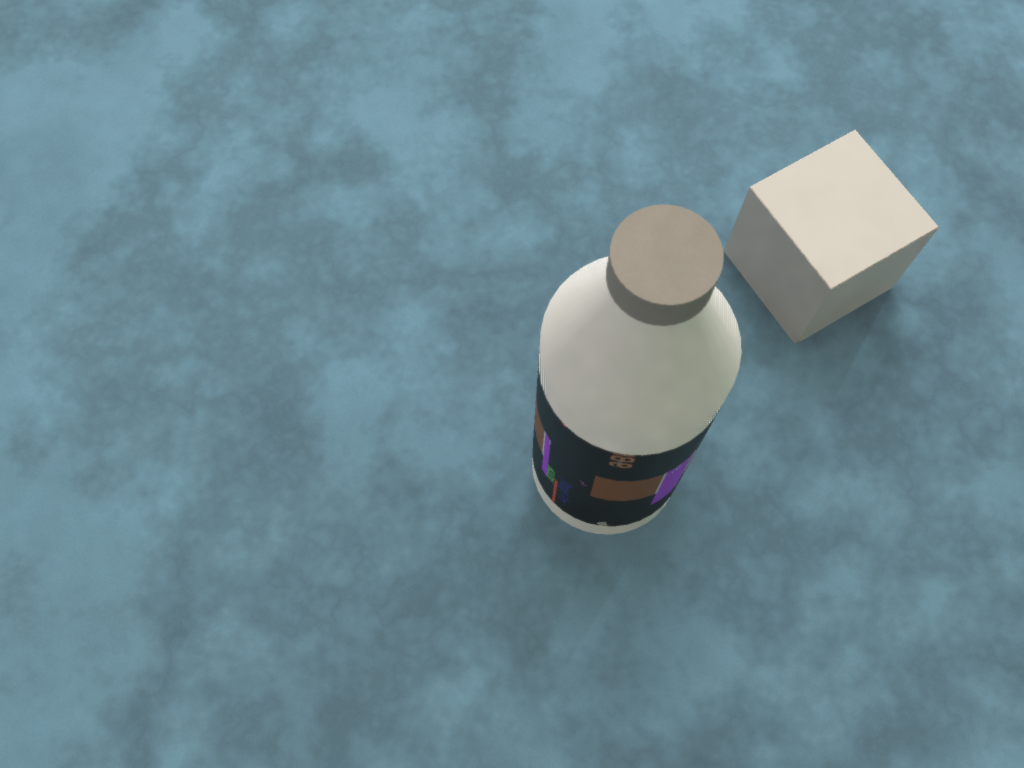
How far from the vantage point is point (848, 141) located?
0.438 meters

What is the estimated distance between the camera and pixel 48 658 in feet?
1.357

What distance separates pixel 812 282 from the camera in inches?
16.65

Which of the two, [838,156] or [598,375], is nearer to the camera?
[598,375]

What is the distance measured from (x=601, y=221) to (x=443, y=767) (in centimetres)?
25.5

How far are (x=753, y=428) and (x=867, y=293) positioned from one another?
0.080 meters

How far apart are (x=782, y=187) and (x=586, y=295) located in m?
0.170

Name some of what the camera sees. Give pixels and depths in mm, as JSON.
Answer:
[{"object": "bottle", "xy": [632, 371], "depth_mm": 293}]

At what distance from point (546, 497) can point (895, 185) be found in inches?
7.80

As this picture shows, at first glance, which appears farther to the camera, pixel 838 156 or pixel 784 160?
pixel 784 160

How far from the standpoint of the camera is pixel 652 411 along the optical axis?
0.303 meters

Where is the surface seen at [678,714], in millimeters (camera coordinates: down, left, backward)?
(132, -67, -406)

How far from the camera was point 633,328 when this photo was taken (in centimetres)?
28.4

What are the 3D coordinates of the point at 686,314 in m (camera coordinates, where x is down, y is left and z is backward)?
(-0.019, -0.046, -0.271)

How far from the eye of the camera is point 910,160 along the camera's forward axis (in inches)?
19.73

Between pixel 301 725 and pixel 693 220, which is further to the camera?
pixel 301 725

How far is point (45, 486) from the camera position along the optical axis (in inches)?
17.33

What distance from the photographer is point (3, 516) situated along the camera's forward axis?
0.435 m
